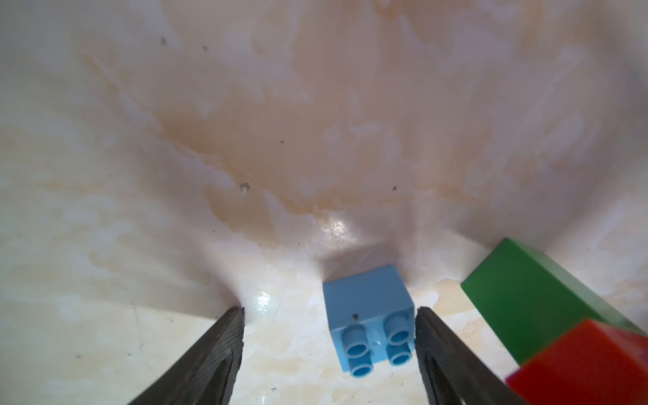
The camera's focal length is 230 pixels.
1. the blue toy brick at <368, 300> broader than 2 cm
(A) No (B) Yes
B
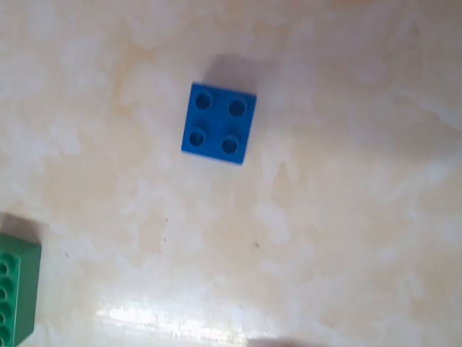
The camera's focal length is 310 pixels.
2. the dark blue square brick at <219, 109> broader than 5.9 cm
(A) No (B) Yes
A
